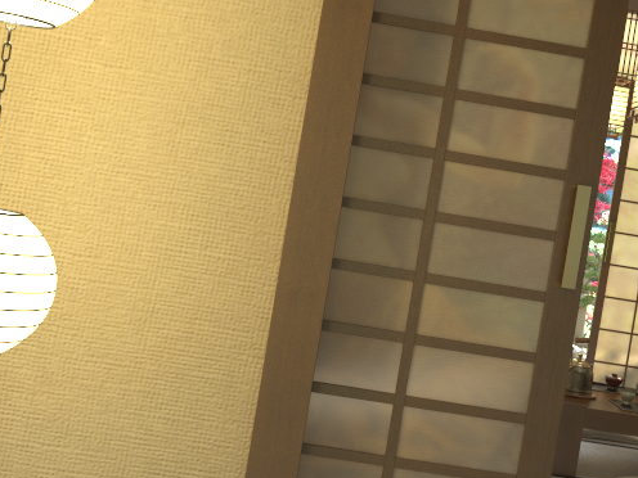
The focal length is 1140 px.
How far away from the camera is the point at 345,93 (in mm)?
3101

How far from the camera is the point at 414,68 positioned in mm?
3276

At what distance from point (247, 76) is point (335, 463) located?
1135 millimetres

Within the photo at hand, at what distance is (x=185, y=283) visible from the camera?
125 inches

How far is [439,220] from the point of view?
329 cm

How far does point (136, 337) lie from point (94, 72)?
28.9 inches

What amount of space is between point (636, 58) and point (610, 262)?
61.7 inches

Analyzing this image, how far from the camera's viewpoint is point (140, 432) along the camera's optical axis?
3.19 metres

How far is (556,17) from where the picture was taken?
3.26 meters

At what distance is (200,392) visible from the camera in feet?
10.5

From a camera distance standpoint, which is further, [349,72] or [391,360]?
[391,360]

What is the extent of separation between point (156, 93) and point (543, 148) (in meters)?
1.11

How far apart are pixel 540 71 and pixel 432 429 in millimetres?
1089

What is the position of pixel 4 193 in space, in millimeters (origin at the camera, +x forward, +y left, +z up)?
(3172, 852, 125)

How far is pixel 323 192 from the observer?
123 inches

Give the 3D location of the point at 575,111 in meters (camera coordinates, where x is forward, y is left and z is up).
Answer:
(3.27, -0.75, 0.37)

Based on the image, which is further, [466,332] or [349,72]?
[466,332]

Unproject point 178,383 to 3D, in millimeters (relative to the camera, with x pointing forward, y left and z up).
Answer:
(3186, 385, -397)

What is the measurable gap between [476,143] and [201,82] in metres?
0.80

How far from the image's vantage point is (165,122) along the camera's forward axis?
10.4ft
